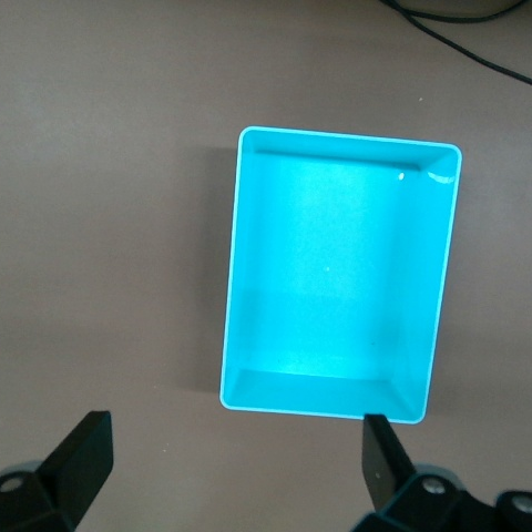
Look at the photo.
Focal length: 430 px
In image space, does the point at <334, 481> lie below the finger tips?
yes
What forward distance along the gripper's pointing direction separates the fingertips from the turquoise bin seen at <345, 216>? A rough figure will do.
41 centimeters
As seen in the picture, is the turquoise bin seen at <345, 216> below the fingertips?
no
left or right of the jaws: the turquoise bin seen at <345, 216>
right
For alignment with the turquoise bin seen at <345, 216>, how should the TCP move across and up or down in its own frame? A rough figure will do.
right 11 centimeters, up 8 centimeters
